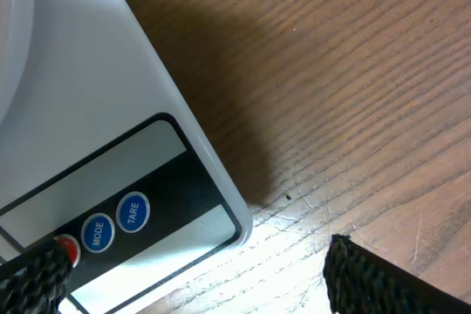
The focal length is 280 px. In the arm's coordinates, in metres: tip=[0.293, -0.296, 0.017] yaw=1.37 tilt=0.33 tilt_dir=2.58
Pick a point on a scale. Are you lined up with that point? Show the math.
Scale: pixel (68, 157)
Spot straight below the gripper: (194, 245)
Error right in the picture ≈ -0.041 m
Error up in the picture ≈ 0.034 m
Picture right, in the arm's axes = (cos(yaw), sin(yaw)) = (cos(1.37), sin(1.37)) = (0.199, 0.980)
Picture up, in the arm's axes = (-sin(yaw), cos(yaw)) = (-0.980, 0.199)
Move = error right · picture right + error up · picture up = -0.041 · (0.199, 0.980) + 0.034 · (-0.980, 0.199) = (-0.041, -0.033) m
New position = tip + move = (0.293, -0.296) + (-0.041, -0.033) = (0.252, -0.329) m
Length of the move = √((-0.041)² + (-0.033)²) = 0.053 m
Lined up (within 0.02 m)? 0.053 ≥ 0.02, so no
